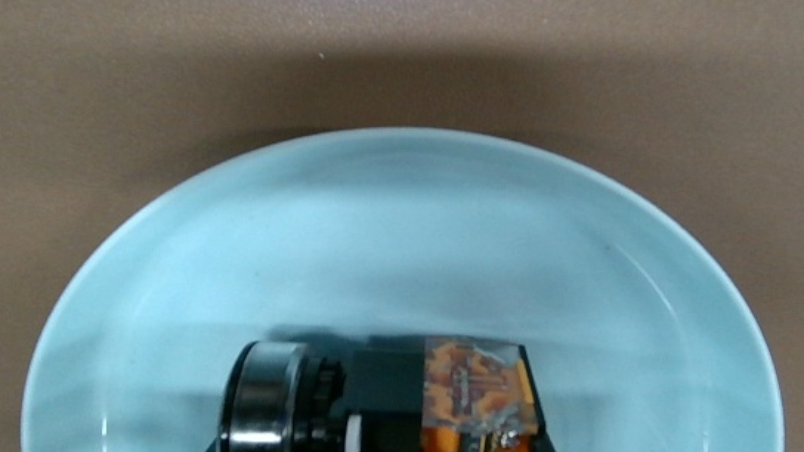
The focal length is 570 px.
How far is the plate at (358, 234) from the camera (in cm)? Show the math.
Real size: about 16.1 cm
Edge pixels: (49, 317), (761, 338)
Apparent size = sqrt((761 - 49)^2 + (338 - 317)^2) = 712 px
Depth = focal length * real size / apparent size = 570 * 16.1 / 712 = 12.9 cm
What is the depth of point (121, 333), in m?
0.138
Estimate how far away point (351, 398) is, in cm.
11.6
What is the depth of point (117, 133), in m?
0.132
